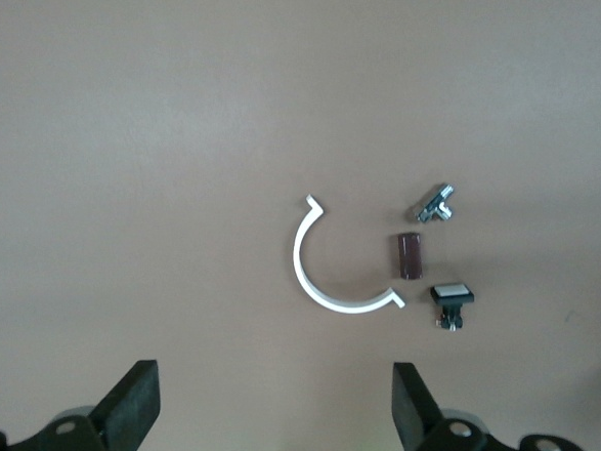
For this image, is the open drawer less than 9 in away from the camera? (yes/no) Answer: open drawer not found
What is the depth value of point (546, 104) in inches? Answer: 20.5
